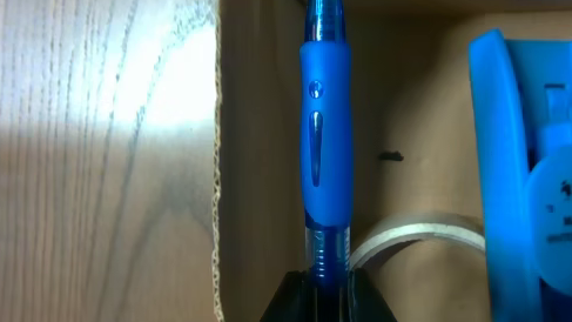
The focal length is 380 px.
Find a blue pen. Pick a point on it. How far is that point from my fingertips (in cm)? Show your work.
Where the fingertips would meet: pixel (330, 299), depth ~ 9.5 cm
Blue pen: pixel (325, 49), depth ~ 8.0 cm
Forward = object depth - fingertip depth = 8.0 - 9.5 = -1.5 cm
Right of the fingertips ~ -0.1 cm
Down from the fingertips ~ -5.8 cm
Total distance = sqrt(forward**2 + right**2 + down**2) = sqrt((-1.5)**2 + (-0.1)**2 + (-5.8)**2) = 6.0 cm
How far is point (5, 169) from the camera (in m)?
0.22
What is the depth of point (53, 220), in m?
0.22
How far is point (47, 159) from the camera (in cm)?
21.4
